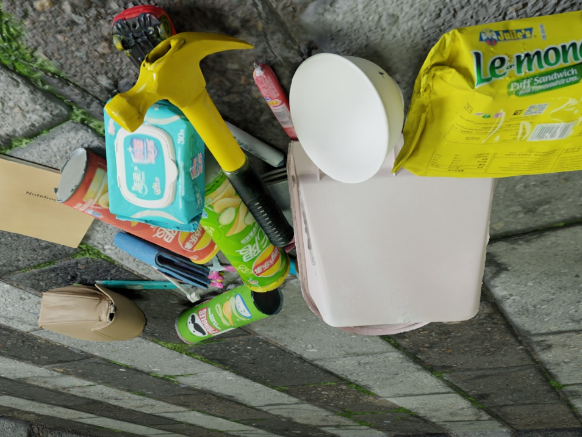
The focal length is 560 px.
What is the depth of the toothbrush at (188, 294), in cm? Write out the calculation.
Edges: (156, 268), (194, 302)
Actual span parallel to the image plane ≈ 8.7 cm
Span in the image = √((194 - 156)² + (302 - 268)²) = 51 px
Distance = focal length · actual span / span in the image = 560 · 8.7 / 51 = 95.5 cm
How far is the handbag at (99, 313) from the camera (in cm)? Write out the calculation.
Edges: (41, 304), (146, 321)
Actual span parallel to the image plane ≈ 19.3 cm
Span in the image = √((146 - 41)² + (321 - 304)²) = 106 px
Distance = focal length · actual span / span in the image = 560 · 19.3 / 106 = 102.0 cm
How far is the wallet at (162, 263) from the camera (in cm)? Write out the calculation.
Edges: (113, 239), (210, 280)
Actual span parallel to the image plane ≈ 15.2 cm
Span in the image = √((210 - 113)² + (280 - 239)²) = 105 px
Distance = focal length · actual span / span in the image = 560 · 15.2 / 105 = 81.1 cm
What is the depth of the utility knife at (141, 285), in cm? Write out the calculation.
Edges: (98, 284), (175, 285)
Actual span parallel to the image plane ≈ 13.9 cm
Span in the image = √((175 - 98)² + (285 - 284)²) = 77 px
Distance = focal length · actual span / span in the image = 560 · 13.9 / 77 = 101.1 cm
